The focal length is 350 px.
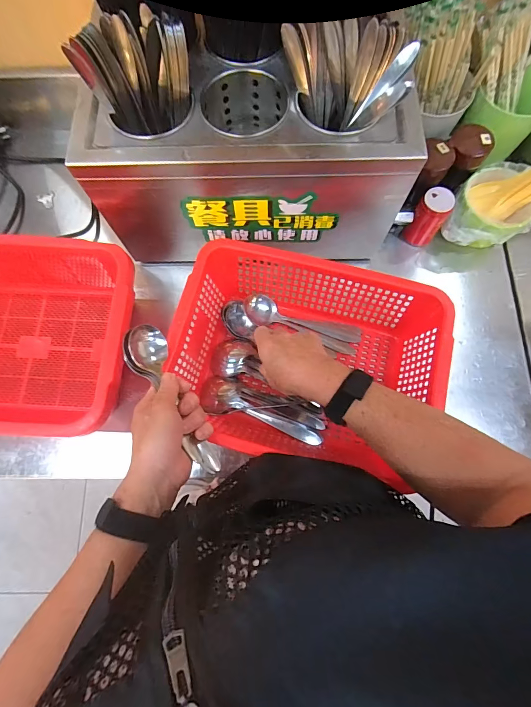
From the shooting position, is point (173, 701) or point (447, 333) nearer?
point (173, 701)

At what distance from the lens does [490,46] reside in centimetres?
48.3

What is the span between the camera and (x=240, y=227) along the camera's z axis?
0.494 m

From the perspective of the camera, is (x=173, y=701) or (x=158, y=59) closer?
(x=173, y=701)

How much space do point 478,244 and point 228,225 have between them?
423 mm

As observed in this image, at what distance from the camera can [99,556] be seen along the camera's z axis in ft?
0.967

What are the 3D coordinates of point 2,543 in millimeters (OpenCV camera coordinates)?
(-885, 642, 1190)

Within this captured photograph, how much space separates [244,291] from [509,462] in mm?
401

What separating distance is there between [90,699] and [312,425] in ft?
1.248

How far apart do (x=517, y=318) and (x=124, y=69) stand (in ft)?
2.098

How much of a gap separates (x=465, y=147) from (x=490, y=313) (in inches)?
10.64

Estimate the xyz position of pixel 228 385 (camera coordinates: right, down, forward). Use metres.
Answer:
(-0.054, 0.048, 0.521)

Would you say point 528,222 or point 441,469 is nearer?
point 441,469

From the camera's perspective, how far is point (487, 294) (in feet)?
1.878

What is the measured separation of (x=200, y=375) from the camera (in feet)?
1.717

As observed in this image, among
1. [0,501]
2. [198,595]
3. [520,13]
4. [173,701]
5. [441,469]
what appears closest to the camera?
[173,701]

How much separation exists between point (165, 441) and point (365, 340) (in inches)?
13.55

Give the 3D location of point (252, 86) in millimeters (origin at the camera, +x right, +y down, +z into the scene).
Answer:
(-16, -331, 438)

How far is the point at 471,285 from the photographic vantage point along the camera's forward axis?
0.592 m

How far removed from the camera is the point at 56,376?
52.6 centimetres

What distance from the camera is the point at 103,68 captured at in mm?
383

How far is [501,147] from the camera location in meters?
0.574

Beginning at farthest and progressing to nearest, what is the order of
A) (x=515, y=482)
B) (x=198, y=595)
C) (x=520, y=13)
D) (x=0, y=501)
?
1. (x=0, y=501)
2. (x=520, y=13)
3. (x=515, y=482)
4. (x=198, y=595)
